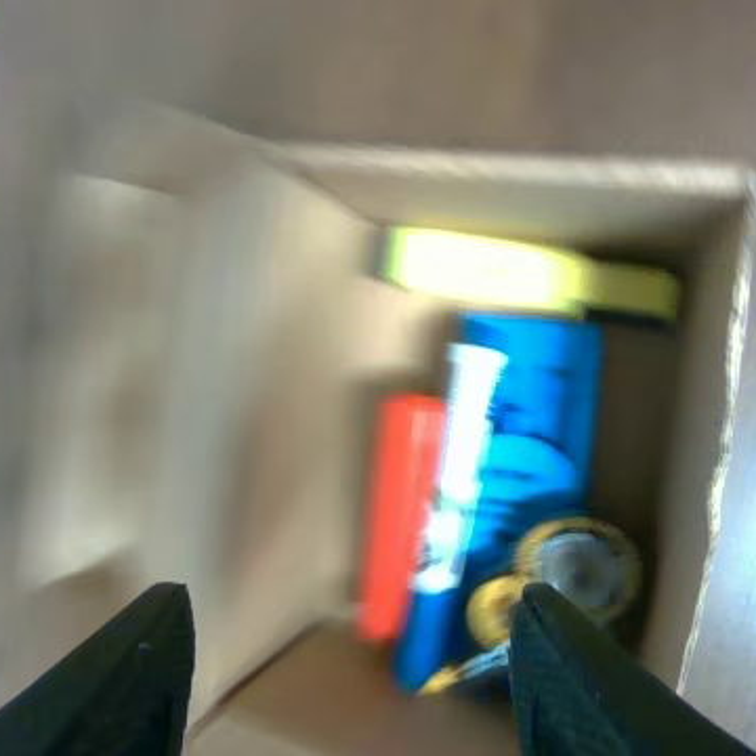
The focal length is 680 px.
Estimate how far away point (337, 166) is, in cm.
21.2
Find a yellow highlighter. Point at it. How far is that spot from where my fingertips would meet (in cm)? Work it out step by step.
Where the fingertips would meet: at (338, 620), depth: about 9.5 cm
Yellow highlighter: at (488, 271), depth: about 27.9 cm
Ahead = object depth - fingertip depth = 27.9 - 9.5 = 18.4 cm
Right of the fingertips: about 5.9 cm
Down from the fingertips: about -7.8 cm
Total distance = sqrt(ahead^2 + right^2 + down^2) = sqrt(18.4^2 + 5.9^2 + (-7.8)^2) = 20.8 cm
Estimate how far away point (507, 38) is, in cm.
28.9
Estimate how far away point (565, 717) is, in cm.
7.2
